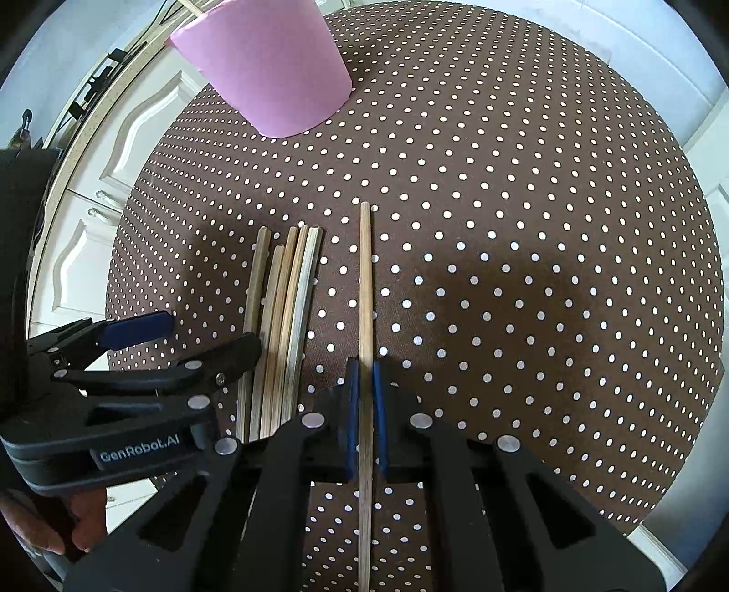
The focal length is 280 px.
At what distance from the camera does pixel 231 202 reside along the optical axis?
0.595 ft

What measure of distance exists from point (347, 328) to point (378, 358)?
0.87 inches

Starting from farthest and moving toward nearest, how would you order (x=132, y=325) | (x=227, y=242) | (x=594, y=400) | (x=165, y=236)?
(x=165, y=236)
(x=227, y=242)
(x=132, y=325)
(x=594, y=400)

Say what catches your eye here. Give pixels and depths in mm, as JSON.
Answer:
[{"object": "table", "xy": [486, 227], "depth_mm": 133}, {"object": "single chopstick", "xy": [365, 283], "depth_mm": 141}]

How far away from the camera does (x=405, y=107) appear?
15.7cm

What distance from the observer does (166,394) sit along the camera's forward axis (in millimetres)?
82

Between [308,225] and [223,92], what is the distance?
11.0cm

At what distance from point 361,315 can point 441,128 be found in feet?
0.411

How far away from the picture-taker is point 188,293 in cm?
18.0

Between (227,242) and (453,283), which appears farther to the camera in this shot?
(227,242)

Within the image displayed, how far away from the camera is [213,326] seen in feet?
0.555

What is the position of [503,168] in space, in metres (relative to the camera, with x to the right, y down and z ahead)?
(0.080, -0.074, 0.135)

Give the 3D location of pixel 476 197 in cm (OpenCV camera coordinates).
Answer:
(6.1, -5.3, 13.7)

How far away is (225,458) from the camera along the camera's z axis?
0.056m

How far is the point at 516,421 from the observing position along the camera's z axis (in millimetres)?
114

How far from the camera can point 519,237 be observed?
0.419ft

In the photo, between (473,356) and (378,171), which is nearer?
(473,356)

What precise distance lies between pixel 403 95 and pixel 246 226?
0.468 feet
